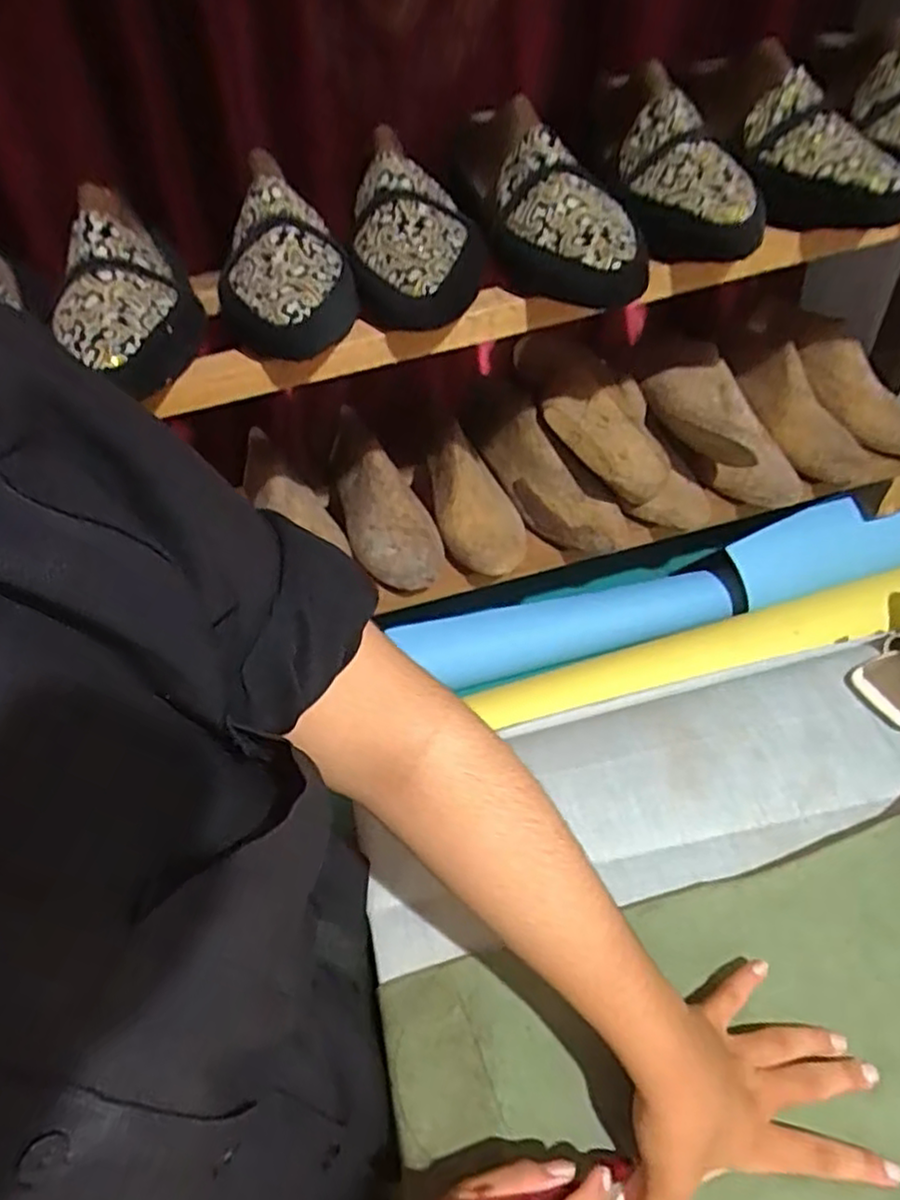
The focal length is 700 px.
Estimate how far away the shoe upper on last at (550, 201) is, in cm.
45.0
